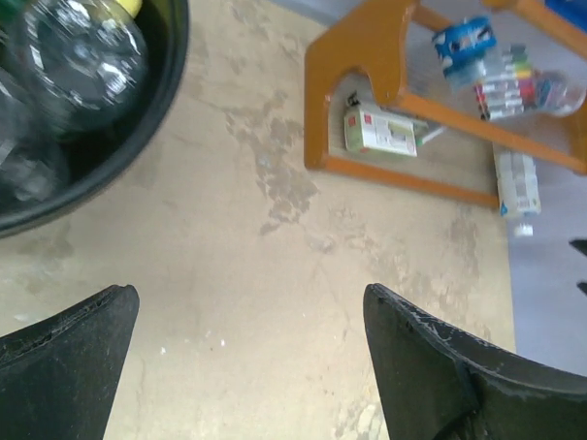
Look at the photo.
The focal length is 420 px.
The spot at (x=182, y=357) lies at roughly 18 in from the camera.
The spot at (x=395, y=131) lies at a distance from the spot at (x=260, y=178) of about 9 in.
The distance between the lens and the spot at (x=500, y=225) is 33 in.
